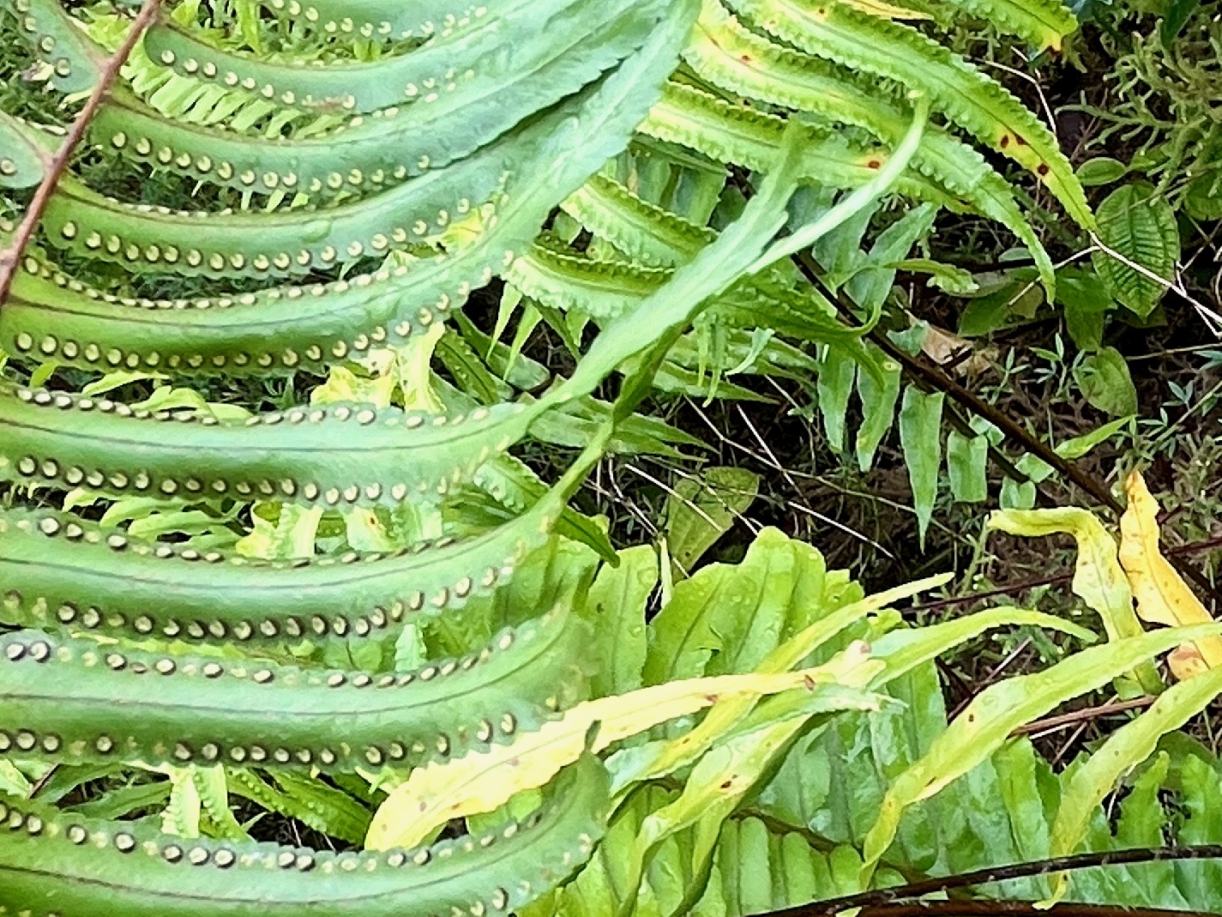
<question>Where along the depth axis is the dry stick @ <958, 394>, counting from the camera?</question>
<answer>roughly 53.2cm</answer>
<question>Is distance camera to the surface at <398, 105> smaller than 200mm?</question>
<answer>no</answer>
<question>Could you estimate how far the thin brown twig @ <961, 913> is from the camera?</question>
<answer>roughly 38.7cm</answer>
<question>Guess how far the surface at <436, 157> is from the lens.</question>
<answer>roughly 34.0cm</answer>
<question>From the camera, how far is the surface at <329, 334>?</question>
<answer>roughly 33.2cm</answer>
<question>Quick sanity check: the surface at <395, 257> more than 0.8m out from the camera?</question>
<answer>no</answer>
